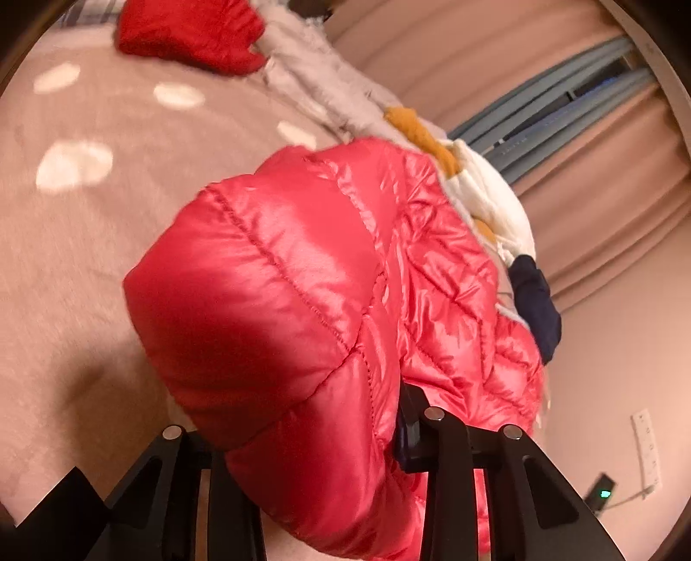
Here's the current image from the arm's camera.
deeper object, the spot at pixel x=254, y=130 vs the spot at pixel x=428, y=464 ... the spot at pixel x=254, y=130
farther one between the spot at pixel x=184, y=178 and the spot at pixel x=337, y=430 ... the spot at pixel x=184, y=178
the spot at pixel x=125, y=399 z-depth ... 8 cm
